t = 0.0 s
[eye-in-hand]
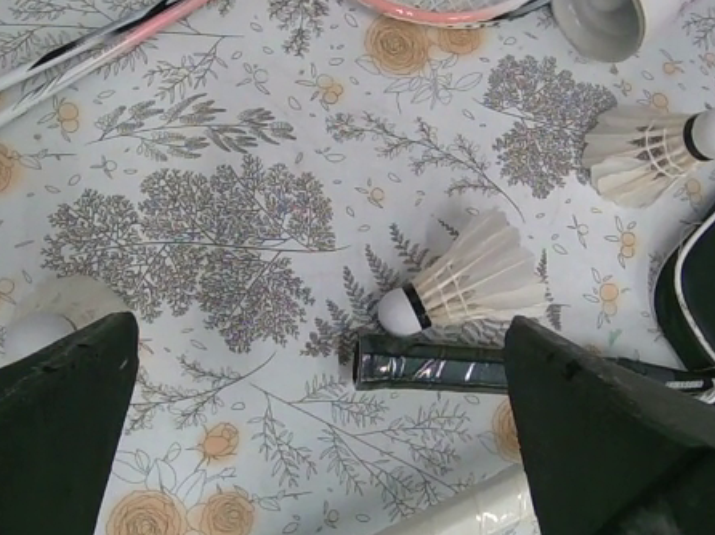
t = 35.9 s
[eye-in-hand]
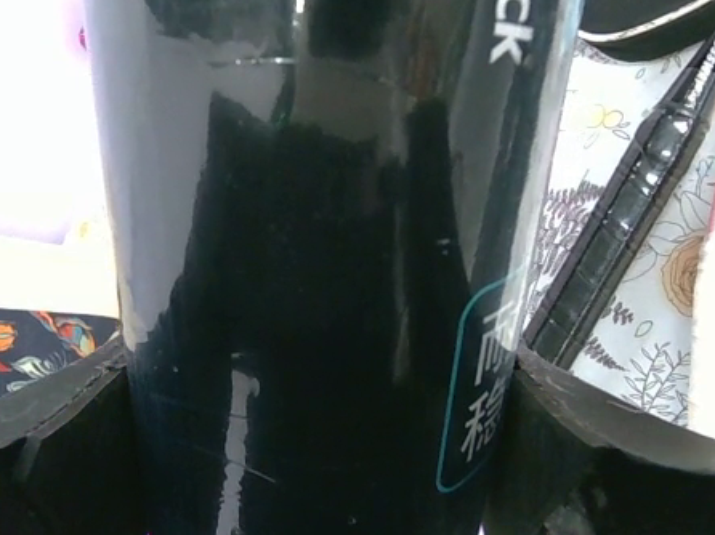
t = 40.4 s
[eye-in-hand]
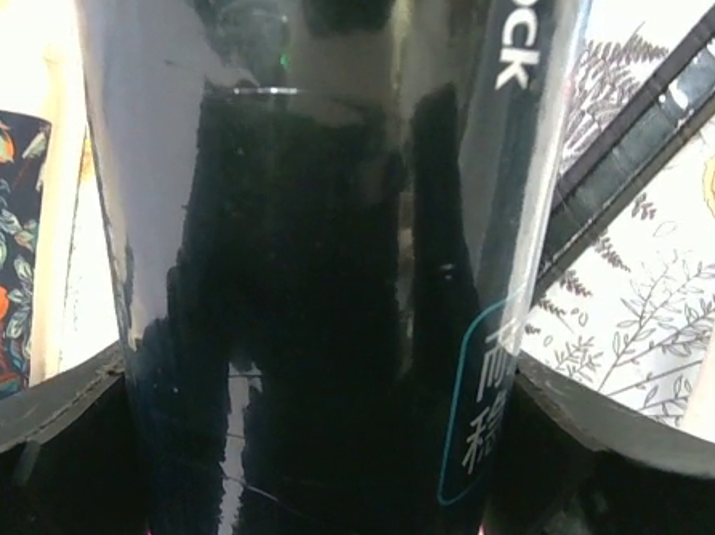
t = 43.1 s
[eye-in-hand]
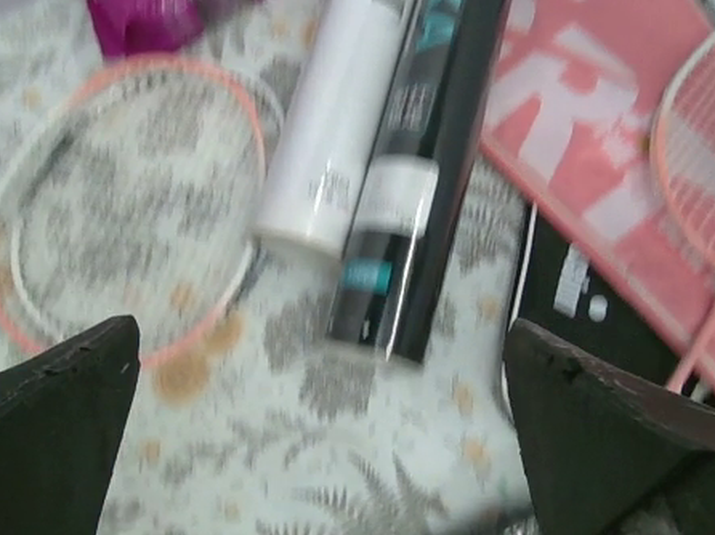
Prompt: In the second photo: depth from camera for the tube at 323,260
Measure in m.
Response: ~0.070 meters

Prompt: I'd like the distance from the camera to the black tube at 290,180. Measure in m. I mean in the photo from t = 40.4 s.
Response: ~0.066 meters

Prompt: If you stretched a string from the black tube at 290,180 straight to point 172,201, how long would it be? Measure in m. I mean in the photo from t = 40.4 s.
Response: ~0.015 meters

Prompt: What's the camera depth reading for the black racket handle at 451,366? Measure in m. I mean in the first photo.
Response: ~0.333 meters

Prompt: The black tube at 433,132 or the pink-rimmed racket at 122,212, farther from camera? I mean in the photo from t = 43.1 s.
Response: the pink-rimmed racket

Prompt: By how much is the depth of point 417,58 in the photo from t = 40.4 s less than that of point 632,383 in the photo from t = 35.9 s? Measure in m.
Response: 0.220 meters

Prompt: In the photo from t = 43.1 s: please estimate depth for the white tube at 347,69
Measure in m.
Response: ~0.411 meters

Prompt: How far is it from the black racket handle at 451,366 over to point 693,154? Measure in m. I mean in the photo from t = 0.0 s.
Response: ~0.172 meters

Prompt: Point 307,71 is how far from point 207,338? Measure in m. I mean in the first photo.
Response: ~0.162 meters

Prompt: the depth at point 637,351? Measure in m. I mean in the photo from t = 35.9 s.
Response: ~0.283 meters

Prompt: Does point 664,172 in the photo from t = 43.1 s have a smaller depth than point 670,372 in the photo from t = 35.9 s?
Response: no

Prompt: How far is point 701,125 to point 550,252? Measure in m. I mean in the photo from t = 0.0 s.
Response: ~0.104 meters

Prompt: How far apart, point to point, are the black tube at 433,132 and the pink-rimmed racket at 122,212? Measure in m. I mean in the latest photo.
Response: ~0.238 meters

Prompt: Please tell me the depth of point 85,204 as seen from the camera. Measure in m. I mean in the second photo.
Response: ~0.664 meters

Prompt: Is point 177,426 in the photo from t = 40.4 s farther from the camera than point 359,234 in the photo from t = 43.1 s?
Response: no

